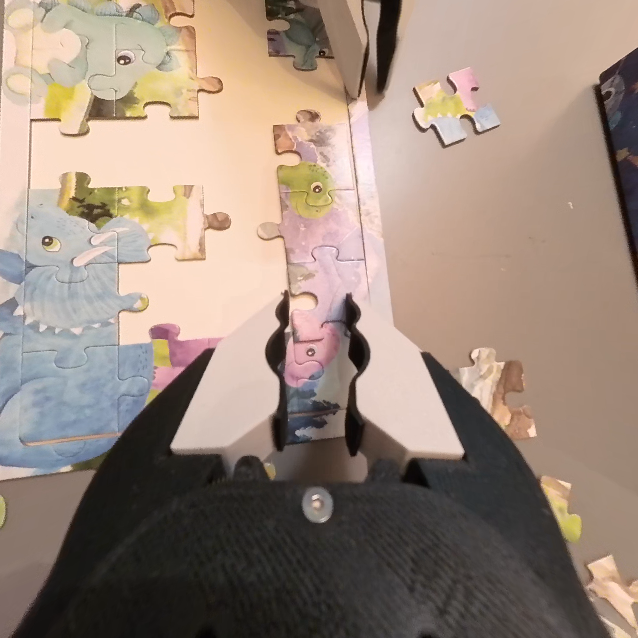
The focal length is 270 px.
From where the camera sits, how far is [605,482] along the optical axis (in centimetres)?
16.0

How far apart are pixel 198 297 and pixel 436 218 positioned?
15.4cm

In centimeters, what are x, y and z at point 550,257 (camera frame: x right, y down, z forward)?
(15.2, -4.0, 17.5)

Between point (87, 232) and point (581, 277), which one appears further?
point (581, 277)

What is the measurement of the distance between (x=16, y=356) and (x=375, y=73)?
0.894ft

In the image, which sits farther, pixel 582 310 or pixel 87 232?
pixel 582 310

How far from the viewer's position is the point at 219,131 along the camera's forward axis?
16.5cm

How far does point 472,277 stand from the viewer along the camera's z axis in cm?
16.9

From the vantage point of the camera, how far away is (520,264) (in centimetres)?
17.3

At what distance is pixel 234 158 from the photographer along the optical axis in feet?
0.538

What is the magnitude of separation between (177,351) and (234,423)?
0.097m

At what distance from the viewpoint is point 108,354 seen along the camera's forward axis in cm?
14.4

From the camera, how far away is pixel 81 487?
13.5 centimetres

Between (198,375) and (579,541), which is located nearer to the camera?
(198,375)

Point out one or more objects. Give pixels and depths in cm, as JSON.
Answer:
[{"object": "jigsaw puzzle", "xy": [214, 145], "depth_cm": 16.3}]

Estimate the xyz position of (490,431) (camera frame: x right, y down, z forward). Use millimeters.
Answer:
(43, 28, 67)

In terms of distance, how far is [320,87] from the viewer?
0.574ft

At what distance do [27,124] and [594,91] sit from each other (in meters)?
0.374
